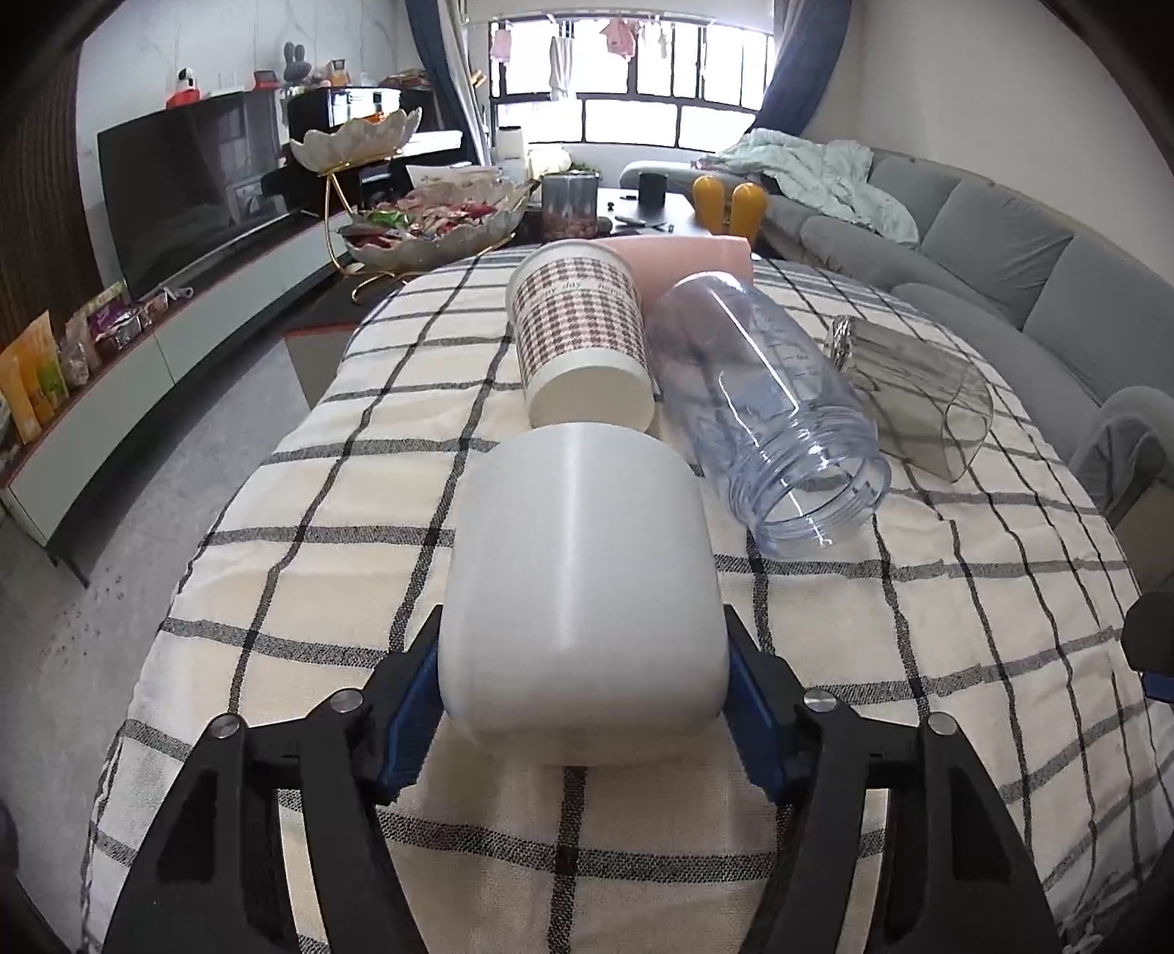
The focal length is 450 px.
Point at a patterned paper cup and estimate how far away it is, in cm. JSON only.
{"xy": [584, 346], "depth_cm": 16.1}
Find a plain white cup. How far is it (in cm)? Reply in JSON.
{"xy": [584, 588], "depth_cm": 8.2}
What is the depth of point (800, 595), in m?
0.142
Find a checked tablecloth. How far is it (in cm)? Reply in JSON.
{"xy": [331, 514], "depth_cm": 16.5}
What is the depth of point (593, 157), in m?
3.513
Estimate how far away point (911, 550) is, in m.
0.154
